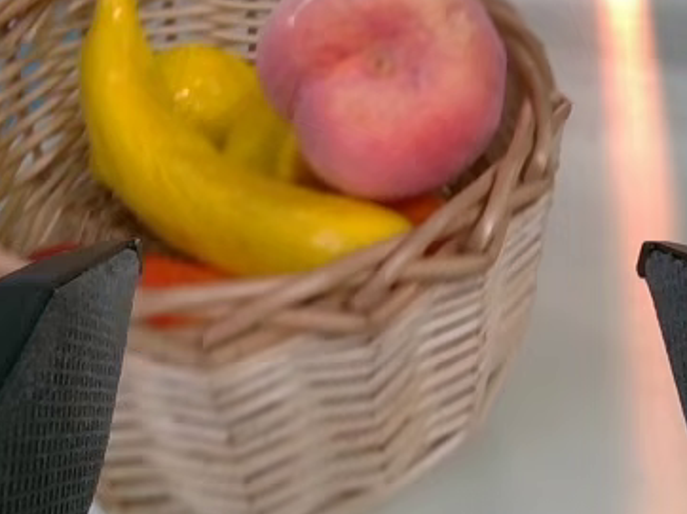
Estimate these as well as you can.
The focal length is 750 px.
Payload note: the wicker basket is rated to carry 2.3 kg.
Which is nearest the camera out of point 323,304 and point 245,511? Answer in JSON. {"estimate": "point 323,304"}
How far off is point 175,137 from whoever took this picture? Measure in centimeters. Answer in JSON. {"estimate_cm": 24}
depth of point 331,327
Measure in centimeters. Answer in JSON. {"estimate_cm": 16}
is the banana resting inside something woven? Yes, it's in the basket.
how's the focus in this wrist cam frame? It's soft, with visible blur over much of the image.
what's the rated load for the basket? The basket is rated to carry 2.3 kg.
What depth would a depth sensor at the camera report for the point at 215,84? Measure in centimeters. Answer in JSON. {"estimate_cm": 28}
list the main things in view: wicker basket, banana, peach, other yellow and orange-red items, gripper fingers
